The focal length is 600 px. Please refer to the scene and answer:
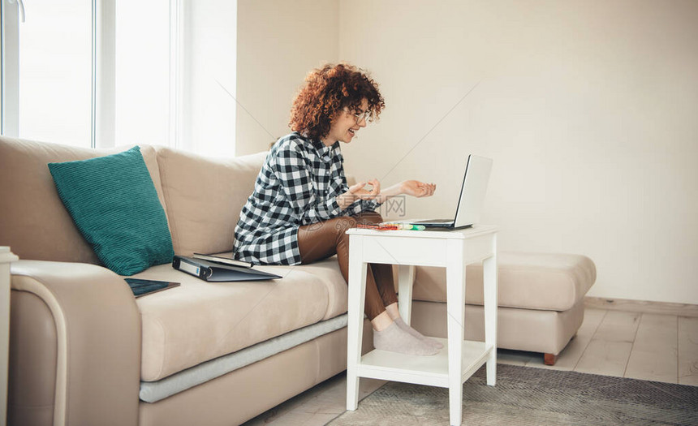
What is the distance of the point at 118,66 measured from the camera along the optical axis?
285cm

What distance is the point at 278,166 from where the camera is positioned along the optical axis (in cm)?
215

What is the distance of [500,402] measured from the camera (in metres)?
1.95

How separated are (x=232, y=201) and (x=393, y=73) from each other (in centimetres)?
222

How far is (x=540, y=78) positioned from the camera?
3850 mm

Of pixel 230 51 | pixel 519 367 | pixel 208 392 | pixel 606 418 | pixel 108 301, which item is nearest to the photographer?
pixel 108 301

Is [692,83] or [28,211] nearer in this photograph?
[28,211]

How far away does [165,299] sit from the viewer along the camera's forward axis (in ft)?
4.64

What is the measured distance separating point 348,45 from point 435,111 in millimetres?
866

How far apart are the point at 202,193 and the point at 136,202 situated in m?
0.46

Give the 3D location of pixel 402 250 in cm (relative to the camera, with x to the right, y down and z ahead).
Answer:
(16, 11, 181)

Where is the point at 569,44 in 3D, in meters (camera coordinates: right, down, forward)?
(1.39, -1.07, 3.78)

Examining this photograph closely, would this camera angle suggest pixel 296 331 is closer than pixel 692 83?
Yes

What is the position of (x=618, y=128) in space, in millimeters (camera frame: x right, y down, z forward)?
(1656, -519, 3676)

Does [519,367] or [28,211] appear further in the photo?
[519,367]

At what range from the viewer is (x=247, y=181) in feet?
8.43

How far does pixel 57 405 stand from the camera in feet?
3.69

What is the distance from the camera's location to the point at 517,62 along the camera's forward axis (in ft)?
12.8

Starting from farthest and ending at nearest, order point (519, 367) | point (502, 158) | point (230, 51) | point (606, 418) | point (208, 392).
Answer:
point (502, 158)
point (230, 51)
point (519, 367)
point (606, 418)
point (208, 392)

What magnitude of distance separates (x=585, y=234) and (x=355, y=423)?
8.31ft

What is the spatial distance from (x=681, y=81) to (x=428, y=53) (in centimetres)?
159

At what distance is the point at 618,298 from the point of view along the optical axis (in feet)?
12.2

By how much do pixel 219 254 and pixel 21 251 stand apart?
86 cm
